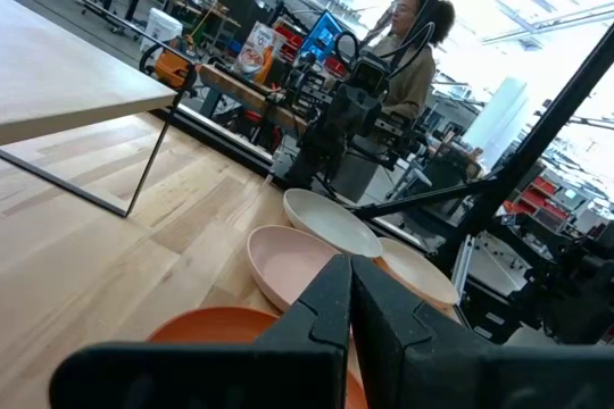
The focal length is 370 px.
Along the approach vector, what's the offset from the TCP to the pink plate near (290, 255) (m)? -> 0.383 m.
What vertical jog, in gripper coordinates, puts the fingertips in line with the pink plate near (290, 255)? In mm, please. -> Down by 192 mm.
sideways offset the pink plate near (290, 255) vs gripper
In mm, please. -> Left by 54 mm.
